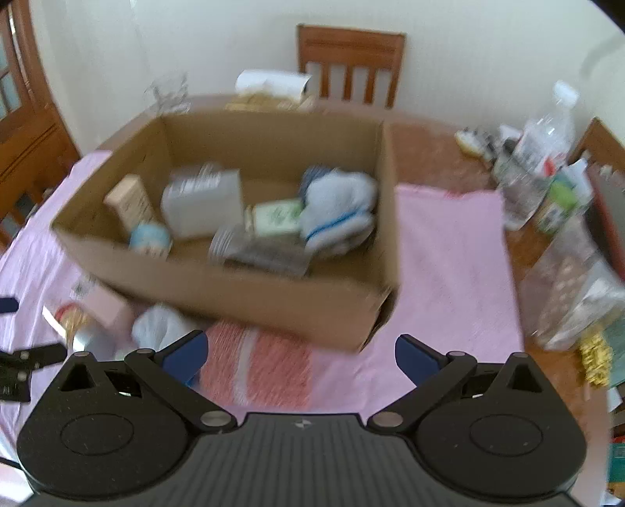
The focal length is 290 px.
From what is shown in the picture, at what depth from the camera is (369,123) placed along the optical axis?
276 millimetres

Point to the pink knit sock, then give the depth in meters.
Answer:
(258,367), 0.195 meters

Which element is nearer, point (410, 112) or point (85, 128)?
point (410, 112)

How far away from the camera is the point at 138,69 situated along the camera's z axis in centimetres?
101.4

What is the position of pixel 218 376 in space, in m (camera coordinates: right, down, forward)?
(-0.059, 0.076, 0.189)

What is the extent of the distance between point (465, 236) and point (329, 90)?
88.8 centimetres

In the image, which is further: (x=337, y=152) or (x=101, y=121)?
(x=101, y=121)

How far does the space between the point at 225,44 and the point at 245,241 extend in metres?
1.126

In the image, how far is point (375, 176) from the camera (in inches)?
11.65

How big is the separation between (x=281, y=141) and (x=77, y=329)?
0.294 meters

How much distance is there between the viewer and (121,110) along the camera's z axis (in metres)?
1.227

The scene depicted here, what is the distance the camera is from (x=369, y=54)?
0.796m

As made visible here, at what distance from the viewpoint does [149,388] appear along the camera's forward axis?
66 millimetres

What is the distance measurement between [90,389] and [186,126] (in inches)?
13.68

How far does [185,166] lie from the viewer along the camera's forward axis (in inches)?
14.54

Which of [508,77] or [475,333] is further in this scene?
[508,77]

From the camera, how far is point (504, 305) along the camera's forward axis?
0.843 feet

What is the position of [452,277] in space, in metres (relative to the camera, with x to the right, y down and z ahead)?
(0.159, 0.010, 0.280)
